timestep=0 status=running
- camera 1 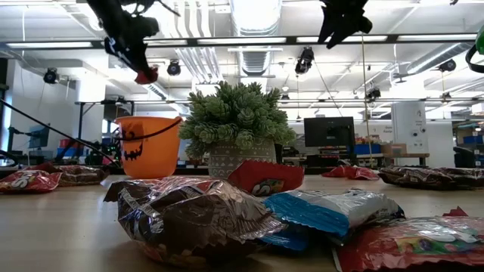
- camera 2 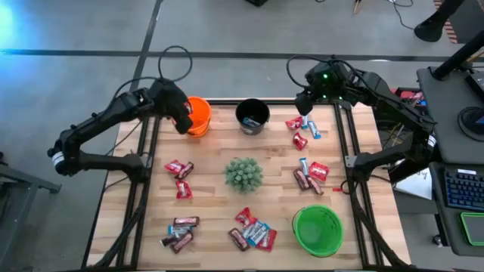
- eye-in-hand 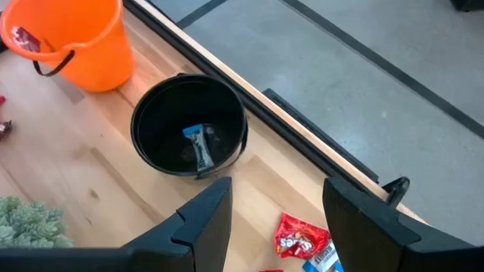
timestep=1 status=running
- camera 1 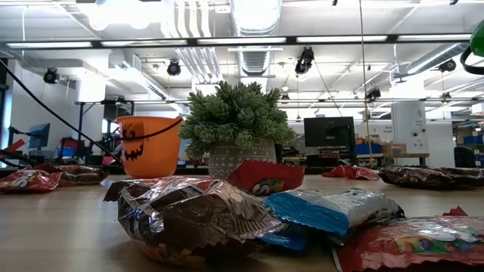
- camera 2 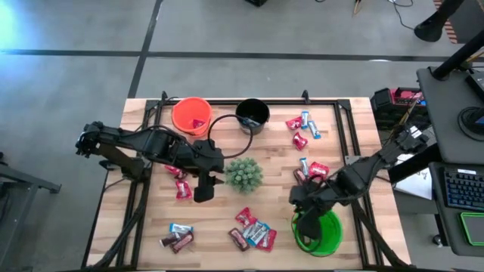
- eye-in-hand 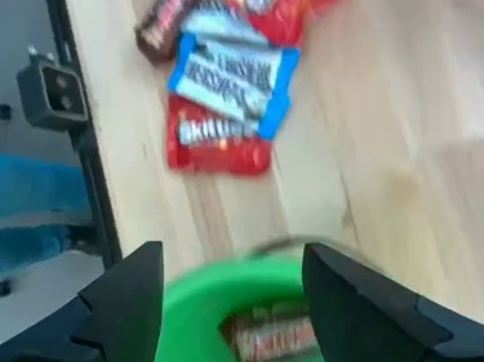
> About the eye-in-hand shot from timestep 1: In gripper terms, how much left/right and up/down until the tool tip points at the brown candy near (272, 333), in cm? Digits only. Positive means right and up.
+3.2, -11.7
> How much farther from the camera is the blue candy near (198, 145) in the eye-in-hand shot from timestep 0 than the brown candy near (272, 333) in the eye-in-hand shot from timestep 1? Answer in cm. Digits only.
17.3
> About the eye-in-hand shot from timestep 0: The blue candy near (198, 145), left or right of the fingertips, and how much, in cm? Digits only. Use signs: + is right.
-10.8
